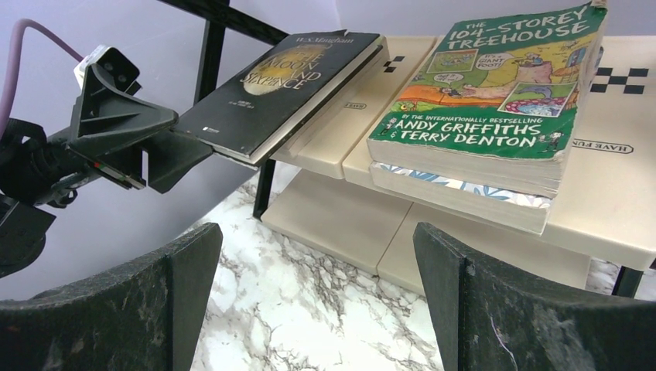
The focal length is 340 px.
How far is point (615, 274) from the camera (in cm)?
39.9
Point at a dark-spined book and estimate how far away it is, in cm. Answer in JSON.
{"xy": [251, 114], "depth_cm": 33.3}
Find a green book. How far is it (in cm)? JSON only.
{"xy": [476, 125], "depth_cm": 23.0}
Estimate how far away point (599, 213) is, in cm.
21.7
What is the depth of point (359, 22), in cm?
71.2
